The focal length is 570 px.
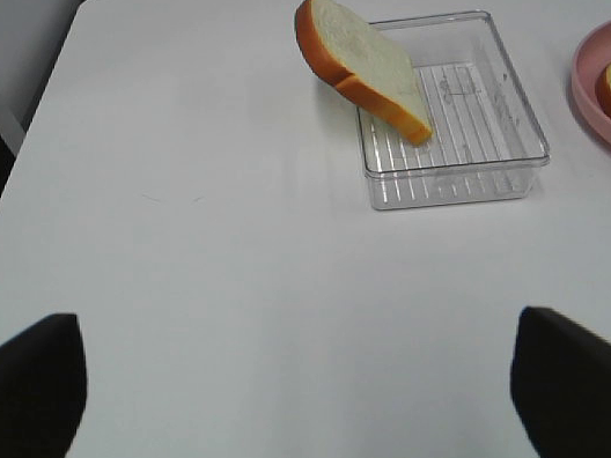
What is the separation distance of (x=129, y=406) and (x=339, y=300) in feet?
0.50

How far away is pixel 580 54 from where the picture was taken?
1.662 ft

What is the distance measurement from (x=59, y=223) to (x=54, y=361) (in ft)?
1.28

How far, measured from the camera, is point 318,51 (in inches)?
16.46

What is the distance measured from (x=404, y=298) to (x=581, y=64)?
0.929 feet

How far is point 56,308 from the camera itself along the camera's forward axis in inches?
16.38

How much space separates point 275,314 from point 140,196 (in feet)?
0.54

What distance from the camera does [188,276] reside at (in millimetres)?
424

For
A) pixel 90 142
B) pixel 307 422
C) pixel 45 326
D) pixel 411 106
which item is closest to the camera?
pixel 45 326

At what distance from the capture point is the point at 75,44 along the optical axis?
617 millimetres

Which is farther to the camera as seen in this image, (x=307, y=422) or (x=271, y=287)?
(x=271, y=287)

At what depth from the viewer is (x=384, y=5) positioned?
2.021 feet

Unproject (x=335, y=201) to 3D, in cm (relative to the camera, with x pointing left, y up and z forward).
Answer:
(-2.4, 2.2, 45.7)

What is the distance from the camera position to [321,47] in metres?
0.42

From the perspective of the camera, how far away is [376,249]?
426 mm

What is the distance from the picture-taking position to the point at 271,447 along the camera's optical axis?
13.59 inches

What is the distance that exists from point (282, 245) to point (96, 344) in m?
0.15

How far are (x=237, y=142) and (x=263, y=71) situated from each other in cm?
10.3

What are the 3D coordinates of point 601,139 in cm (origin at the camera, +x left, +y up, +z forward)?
(-24.4, 7.4, 47.6)

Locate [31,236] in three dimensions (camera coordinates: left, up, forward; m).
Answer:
(0.219, -0.006, 0.459)

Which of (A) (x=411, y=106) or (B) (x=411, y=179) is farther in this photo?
(A) (x=411, y=106)

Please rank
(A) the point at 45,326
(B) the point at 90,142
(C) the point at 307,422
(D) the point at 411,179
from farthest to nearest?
(B) the point at 90,142
(D) the point at 411,179
(C) the point at 307,422
(A) the point at 45,326

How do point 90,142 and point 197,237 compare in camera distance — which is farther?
point 90,142
